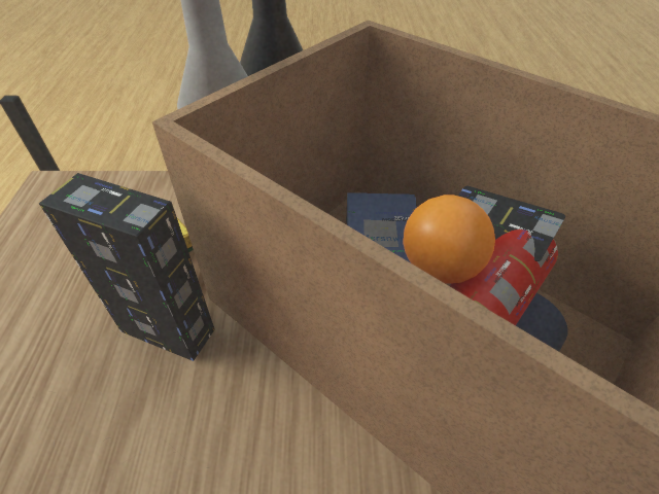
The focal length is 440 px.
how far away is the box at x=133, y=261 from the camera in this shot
32.8 cm
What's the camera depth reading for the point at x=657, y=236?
37.3 cm
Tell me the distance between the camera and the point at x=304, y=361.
39.2 cm
